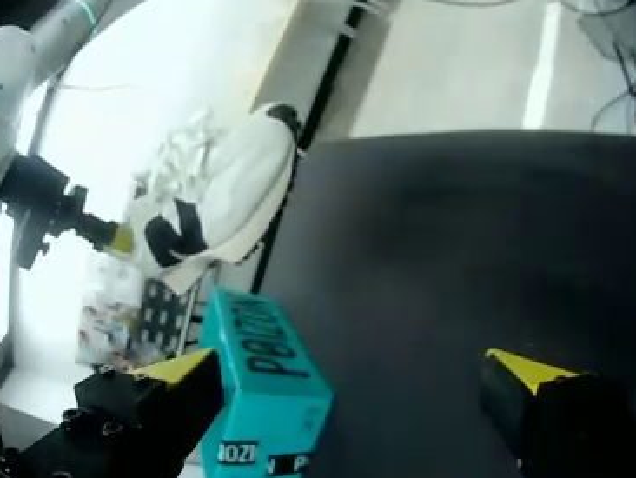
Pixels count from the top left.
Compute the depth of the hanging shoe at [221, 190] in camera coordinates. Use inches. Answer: About 12.0 inches
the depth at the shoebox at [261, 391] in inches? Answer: About 19.6 inches
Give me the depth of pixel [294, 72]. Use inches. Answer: About 122.8 inches
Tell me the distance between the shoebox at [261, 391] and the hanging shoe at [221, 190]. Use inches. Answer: About 12.8 inches
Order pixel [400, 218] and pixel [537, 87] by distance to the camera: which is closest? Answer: Pixel [400, 218]
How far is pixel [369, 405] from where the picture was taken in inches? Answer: About 18.3 inches
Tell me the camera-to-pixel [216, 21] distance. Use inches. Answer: About 107.4 inches
